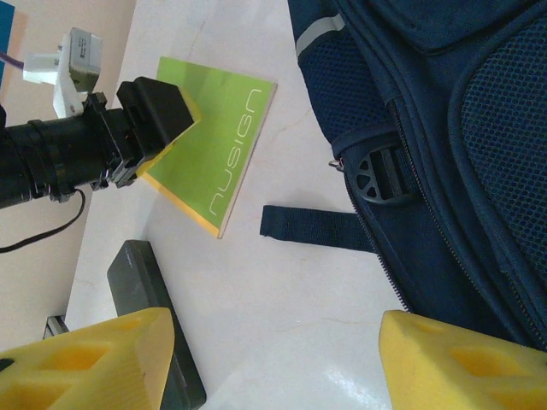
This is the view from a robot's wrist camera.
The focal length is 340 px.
Q1. Suppose the picture is rotated 360 degrees. Which side of the gripper would the notebook then be on, left or right?
A1. left

Q2. Sweeping left in the camera image, does the gripper travel toward or away from the notebook?
A2. toward

